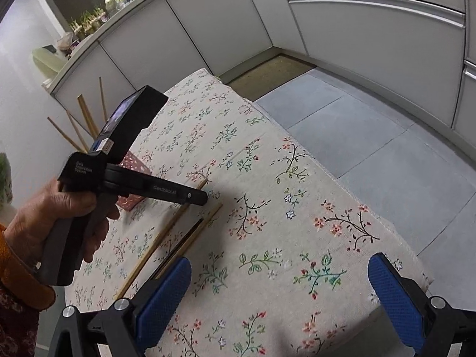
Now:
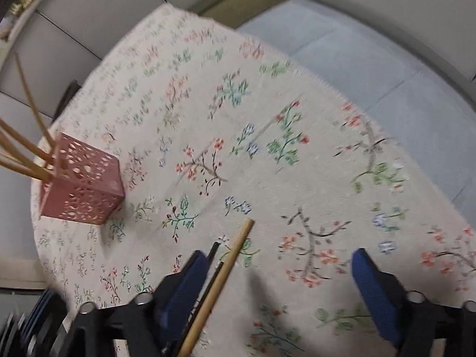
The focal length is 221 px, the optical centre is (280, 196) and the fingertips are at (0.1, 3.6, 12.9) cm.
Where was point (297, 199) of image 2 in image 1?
[245, 189]
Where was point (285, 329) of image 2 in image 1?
[219, 269]
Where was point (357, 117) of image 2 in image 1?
[290, 144]
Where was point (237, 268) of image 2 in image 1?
[205, 229]
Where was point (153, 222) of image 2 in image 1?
[164, 206]
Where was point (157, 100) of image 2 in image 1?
[184, 137]
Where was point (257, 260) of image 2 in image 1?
[215, 223]
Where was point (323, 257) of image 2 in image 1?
[250, 221]
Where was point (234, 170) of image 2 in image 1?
[217, 176]
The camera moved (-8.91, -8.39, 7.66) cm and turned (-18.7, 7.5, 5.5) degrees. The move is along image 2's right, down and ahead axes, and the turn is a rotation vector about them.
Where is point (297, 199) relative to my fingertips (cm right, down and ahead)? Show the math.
Match in image 1: (245, 189)
Lens distortion: small
With the camera's turn undone = (245, 189) rotated by (18.7, -7.5, -5.5) degrees = (207, 117)
Disparity in x = 207 - 297 = -90 px
Pixels from centre = 207 - 280 = -73 px
Depth = (focal length * move right - pixels from centre * move ahead) / disparity = (221 * (-8.91) - (-73) * 7.66) / (-90) = (-1969.11 - (-559.18)) / (-90) = -1409.93 / (-90) = 15.7 cm
Right of the camera = (x - centre x) * depth / focal length = (297 - 280) * 15.7 / 221 = 1.2 cm
Down from the camera = (y - centre y) * depth / focal length = (199 - 196) * 15.7 / 221 = 0.2 cm
From the fingertips = (right, down, depth) - fingertips = (1.2, 0.2, 15.7) - (0.1, 3.6, 12.9) = (1.1, -3.4, 2.8) cm
Between the fingers? no
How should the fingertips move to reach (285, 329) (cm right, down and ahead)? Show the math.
Match in image 1: (219, 269)
Lens distortion: too large to triangulate
Depth ~ 13.7 cm
Right of the camera ~ 0.3 cm
Down from the camera ~ 9.5 cm
From the fingertips = (right, down, depth) - fingertips = (0.3, 9.5, 13.7) - (0.1, 3.6, 12.9) = (0.2, 5.9, 0.8) cm
Between the fingers? no
